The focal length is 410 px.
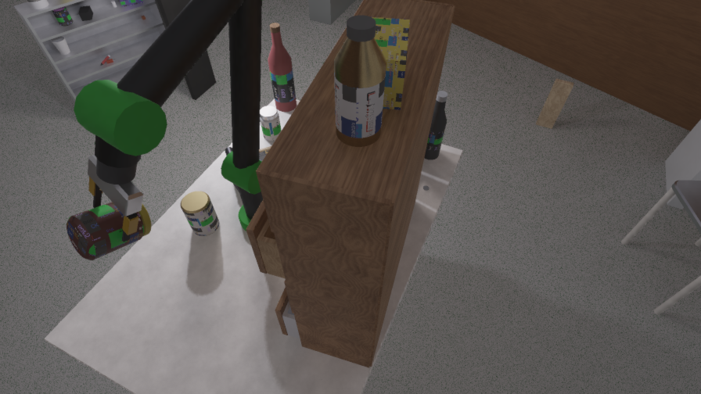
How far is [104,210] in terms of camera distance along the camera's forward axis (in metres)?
0.70

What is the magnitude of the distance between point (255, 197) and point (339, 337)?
41.8 cm

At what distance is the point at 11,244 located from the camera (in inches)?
82.42

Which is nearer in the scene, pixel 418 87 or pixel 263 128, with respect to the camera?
pixel 418 87

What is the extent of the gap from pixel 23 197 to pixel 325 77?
2.48 m

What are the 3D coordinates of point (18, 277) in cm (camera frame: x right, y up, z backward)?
(-160.9, -39.2, -197.1)

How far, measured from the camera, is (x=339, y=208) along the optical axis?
1.579ft

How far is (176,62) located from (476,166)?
6.944 feet

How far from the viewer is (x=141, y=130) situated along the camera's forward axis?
566mm

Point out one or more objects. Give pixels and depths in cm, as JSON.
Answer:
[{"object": "jar", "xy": [270, 123], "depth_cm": 128.7}, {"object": "bottle", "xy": [359, 84], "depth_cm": 43.7}, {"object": "can", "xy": [199, 213], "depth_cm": 103.2}]

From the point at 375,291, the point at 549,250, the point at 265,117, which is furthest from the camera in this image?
the point at 549,250

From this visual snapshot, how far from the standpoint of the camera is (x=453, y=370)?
5.591 ft

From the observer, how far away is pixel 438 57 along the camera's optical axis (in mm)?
637

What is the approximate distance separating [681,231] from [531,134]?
0.96 metres

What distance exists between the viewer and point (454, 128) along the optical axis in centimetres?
268.4

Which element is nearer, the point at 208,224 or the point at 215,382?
the point at 215,382

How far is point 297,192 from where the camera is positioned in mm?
483

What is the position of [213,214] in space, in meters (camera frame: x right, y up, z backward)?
(-0.364, -0.047, -1.079)
